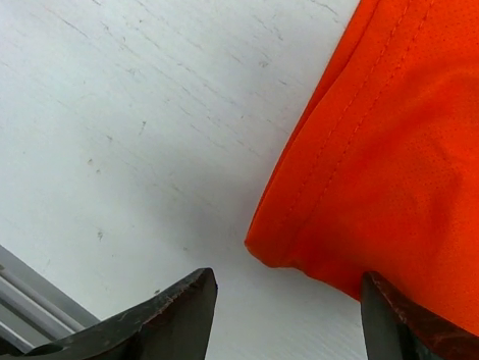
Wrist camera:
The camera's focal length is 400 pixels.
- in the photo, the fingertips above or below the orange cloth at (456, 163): below
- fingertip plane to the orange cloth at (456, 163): 20mm
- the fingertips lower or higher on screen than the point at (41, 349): higher
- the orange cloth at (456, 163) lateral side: right
